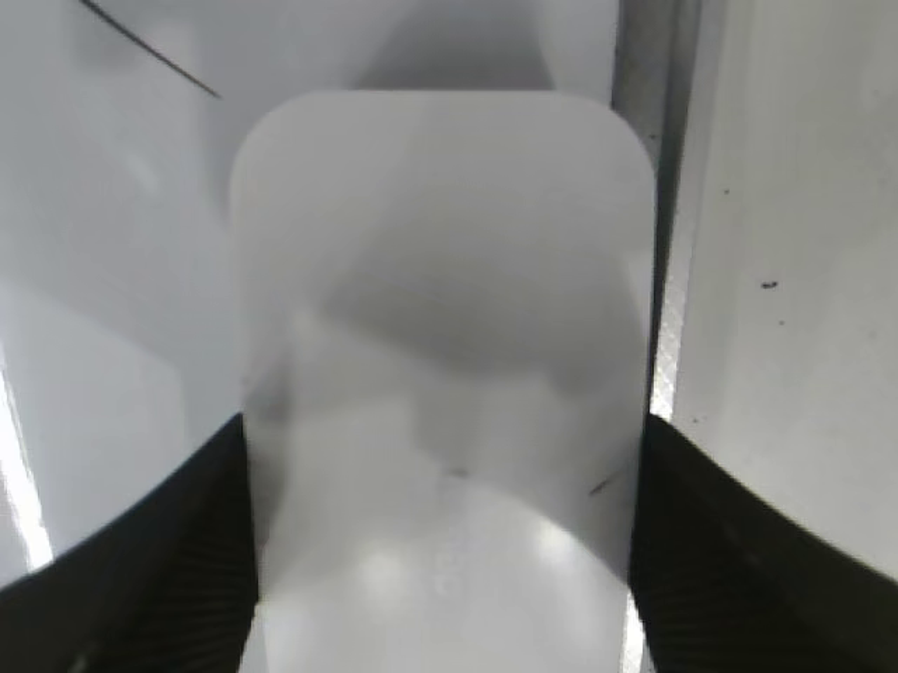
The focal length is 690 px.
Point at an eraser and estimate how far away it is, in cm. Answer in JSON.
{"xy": [442, 281], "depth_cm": 10.0}
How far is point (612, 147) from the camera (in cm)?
9.8
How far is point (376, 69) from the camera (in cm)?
12.2
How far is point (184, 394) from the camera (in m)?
0.141
